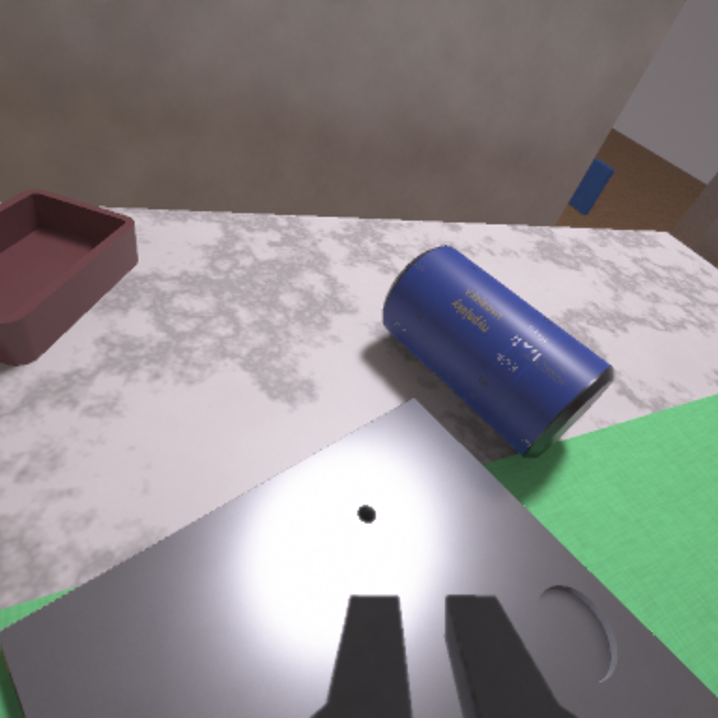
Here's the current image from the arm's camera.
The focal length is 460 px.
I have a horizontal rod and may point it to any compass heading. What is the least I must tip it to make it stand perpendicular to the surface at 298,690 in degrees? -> 90
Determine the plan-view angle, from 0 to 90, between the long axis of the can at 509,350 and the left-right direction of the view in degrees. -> 50
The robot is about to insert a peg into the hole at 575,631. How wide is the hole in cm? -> 3.5
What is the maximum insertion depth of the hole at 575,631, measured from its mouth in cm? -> 0.4
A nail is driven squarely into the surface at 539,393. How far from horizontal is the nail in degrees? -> 34
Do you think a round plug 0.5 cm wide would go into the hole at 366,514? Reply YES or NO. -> YES.
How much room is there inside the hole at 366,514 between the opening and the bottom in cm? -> 0.9
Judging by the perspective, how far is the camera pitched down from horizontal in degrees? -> 43
